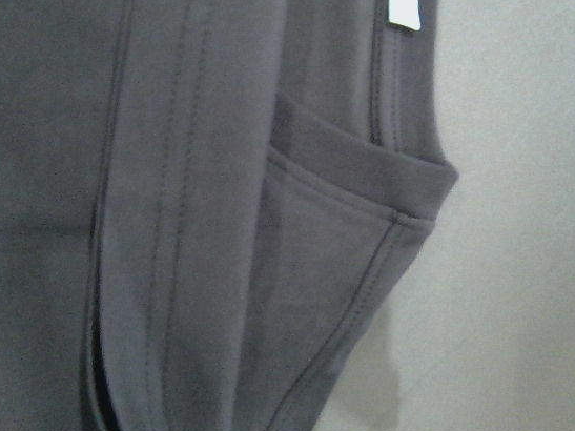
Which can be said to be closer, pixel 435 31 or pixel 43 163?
pixel 43 163

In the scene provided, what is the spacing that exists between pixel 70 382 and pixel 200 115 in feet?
0.301

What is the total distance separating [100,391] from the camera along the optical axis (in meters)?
0.151

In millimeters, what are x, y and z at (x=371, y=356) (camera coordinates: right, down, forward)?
(29, 49, 168)

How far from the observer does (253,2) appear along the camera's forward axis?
6.00 inches

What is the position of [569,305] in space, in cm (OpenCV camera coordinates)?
(11.1, 3.5, 19.2)

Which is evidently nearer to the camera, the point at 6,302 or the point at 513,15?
the point at 6,302

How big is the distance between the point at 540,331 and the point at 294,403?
101 millimetres

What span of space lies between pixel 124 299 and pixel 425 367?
0.106 meters

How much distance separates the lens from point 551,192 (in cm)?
18.6

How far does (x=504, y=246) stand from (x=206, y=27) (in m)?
0.130

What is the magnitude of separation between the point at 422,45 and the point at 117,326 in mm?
136

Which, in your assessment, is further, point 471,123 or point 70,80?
point 471,123

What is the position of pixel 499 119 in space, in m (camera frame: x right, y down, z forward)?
(0.077, -0.035, 0.177)

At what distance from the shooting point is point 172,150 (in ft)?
0.491

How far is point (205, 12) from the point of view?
15.1cm

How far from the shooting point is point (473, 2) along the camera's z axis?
0.563ft

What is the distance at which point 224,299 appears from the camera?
150mm

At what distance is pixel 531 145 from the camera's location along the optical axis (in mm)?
182

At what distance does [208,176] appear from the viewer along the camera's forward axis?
0.150 meters

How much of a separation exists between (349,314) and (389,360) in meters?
0.024
